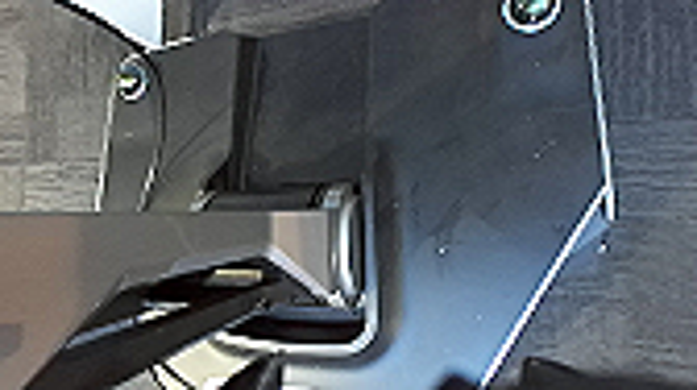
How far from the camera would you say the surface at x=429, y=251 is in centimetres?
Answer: 38.4 centimetres
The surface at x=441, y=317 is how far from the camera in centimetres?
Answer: 37.0 centimetres
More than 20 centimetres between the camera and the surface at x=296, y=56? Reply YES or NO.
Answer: YES
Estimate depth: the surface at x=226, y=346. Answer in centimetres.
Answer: 43.3 centimetres
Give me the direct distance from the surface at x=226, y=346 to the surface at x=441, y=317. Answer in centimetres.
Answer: 25.5 centimetres
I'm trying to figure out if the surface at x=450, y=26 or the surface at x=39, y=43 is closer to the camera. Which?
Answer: The surface at x=450, y=26
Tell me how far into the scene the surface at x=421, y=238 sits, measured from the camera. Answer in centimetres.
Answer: 38.8 centimetres
